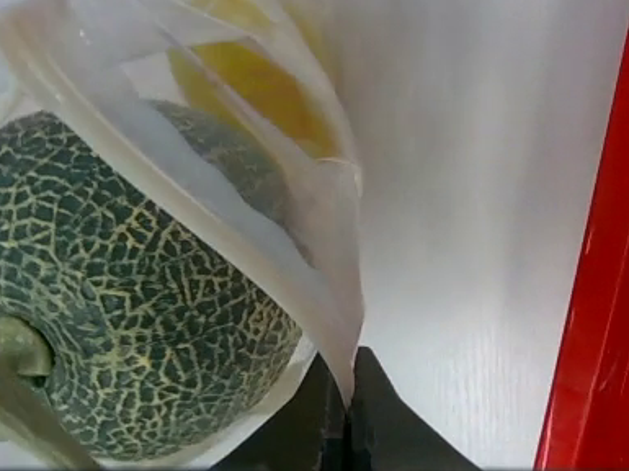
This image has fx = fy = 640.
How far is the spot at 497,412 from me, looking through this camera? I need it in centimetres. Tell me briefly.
About 28.6 centimeters.
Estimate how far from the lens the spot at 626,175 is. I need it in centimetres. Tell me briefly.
Depth: 17.4 centimeters.
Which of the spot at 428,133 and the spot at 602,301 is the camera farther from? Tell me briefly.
That would be the spot at 428,133.
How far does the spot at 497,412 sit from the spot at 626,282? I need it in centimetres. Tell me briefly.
Looks like 12.2 centimeters.
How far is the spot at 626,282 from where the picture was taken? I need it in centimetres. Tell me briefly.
18.6 centimeters.
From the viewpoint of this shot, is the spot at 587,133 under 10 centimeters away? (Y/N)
N.
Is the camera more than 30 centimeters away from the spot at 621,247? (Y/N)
N.
